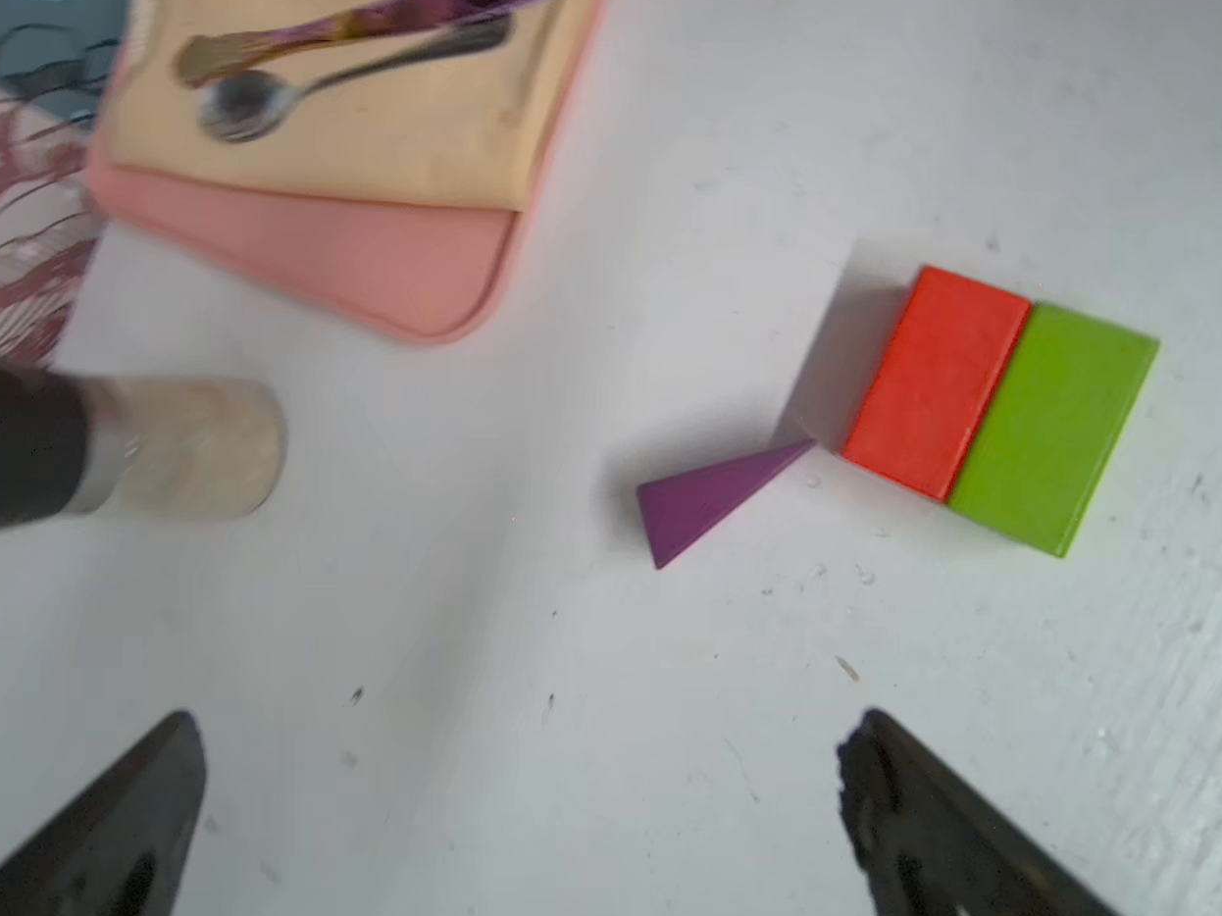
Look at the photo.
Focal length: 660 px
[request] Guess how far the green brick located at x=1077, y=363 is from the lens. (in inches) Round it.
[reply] The depth is 7 in.
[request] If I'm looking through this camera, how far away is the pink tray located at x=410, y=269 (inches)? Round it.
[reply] Estimated at 12 in.
